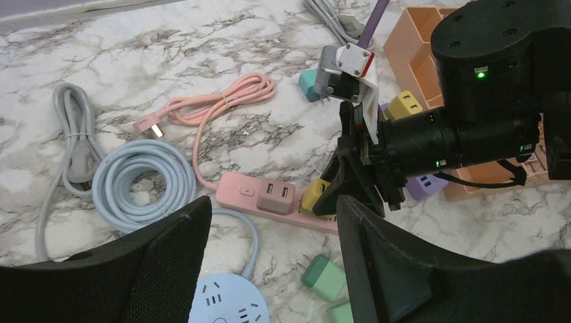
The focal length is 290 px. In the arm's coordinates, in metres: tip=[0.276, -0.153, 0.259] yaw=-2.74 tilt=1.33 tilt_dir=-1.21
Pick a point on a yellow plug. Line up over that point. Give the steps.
Yellow plug: at (318, 186)
Going straight down, the gripper lands at: (249, 262)
Offset right in the image ≈ 0.070 m
Offset up in the image ≈ 0.073 m
Image right, in the arm's axes = (cos(yaw), sin(yaw)) = (cos(-2.74), sin(-2.74)) = (-0.920, -0.391)
Image up, in the arm's axes = (-sin(yaw), cos(yaw)) = (0.391, -0.920)
Move = offset right * image right + offset up * image up = 0.070 * (-0.920, -0.391) + 0.073 * (0.391, -0.920) = (-0.036, -0.095) m
Goal = tip + move = (0.276, -0.153) + (-0.036, -0.095) = (0.240, -0.248) m
Length of the move = sqrt((-0.036)^2 + (-0.095)^2) = 0.102 m
Already lined up (within 0.02 m)? 0.102 >= 0.02, so no
